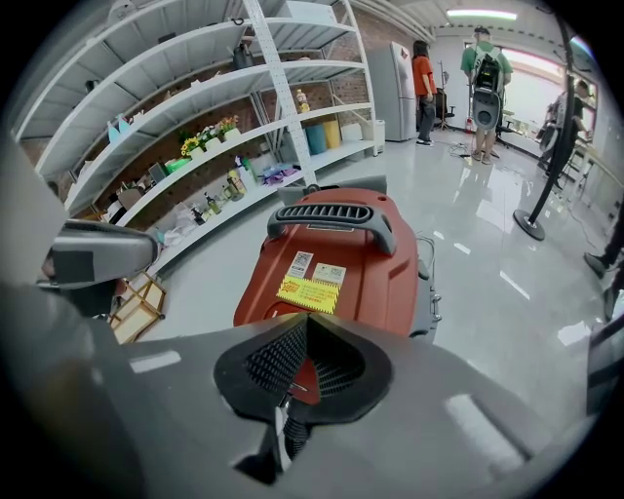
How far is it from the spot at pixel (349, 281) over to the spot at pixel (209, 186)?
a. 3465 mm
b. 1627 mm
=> b.
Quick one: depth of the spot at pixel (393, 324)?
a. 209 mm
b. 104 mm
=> b.
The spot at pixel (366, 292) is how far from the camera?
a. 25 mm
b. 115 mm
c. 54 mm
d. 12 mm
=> b.
